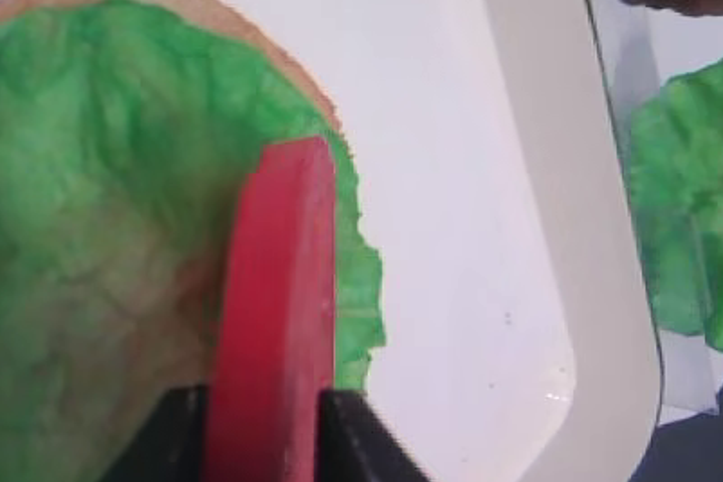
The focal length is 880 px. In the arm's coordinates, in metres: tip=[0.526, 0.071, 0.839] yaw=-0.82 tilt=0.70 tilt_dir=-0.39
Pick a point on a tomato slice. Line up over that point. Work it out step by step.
Tomato slice: pixel (271, 405)
Where the gripper would land: (127, 366)
Offset right in the image ≈ -0.014 m (measured parallel to the ground, though from here the point appears right of the landing spot)
Offset up in the image ≈ 0.010 m (measured parallel to the ground, though from here the point appears below the landing spot)
Image right, in the arm's axes = (cos(yaw), sin(yaw)) = (cos(-0.82), sin(-0.82)) = (0.682, -0.731)
Image up, in the arm's axes = (-sin(yaw), cos(yaw)) = (0.731, 0.682)
Move = offset right × image right + offset up × image up = -0.014 × (0.682, -0.731) + 0.010 × (0.731, 0.682) = (-0.002, 0.017) m
Goal = tip + move = (0.526, 0.071) + (-0.002, 0.017) = (0.524, 0.088) m
Length of the move = √((-0.002)² + 0.017²) = 0.017 m
Lined up before moving (within 0.02 m)? 0.017 < 0.02, so yes
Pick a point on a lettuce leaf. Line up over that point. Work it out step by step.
Lettuce leaf: pixel (22, 367)
Where the gripper would land: (127, 366)
Offset right in the image ≈ -0.019 m
Offset up in the image ≈ 0.004 m
Image right, in the arm's axes = (cos(yaw), sin(yaw)) = (cos(-0.82), sin(-0.82)) = (0.682, -0.731)
Image up, in the arm's axes = (-sin(yaw), cos(yaw)) = (0.731, 0.682)
Move = offset right × image right + offset up × image up = -0.019 × (0.682, -0.731) + 0.004 × (0.731, 0.682) = (-0.010, 0.017) m
Goal = tip + move = (0.526, 0.071) + (-0.010, 0.017) = (0.516, 0.088) m
Length of the move = √((-0.010)² + 0.017²) = 0.01972 m
Lined up before moving (within 0.02 m)? 0.01972 < 0.02, so yes
